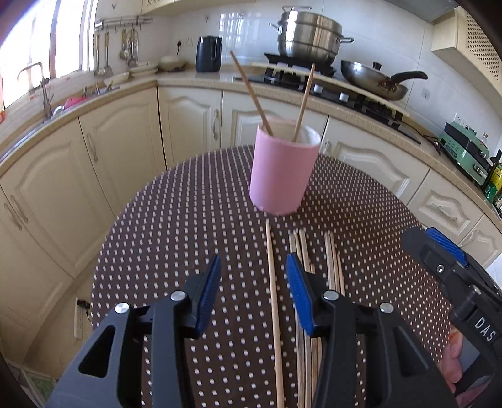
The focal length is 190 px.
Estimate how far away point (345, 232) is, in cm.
26.3
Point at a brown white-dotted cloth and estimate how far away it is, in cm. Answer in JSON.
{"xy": [196, 211], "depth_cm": 25.9}
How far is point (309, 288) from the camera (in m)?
0.086
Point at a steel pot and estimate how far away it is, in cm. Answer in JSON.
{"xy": [368, 78], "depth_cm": 49.8}
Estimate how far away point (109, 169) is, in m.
0.705
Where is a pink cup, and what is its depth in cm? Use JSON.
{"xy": [283, 164], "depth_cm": 21.7}
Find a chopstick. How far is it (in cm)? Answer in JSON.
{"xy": [241, 71], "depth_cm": 20.1}
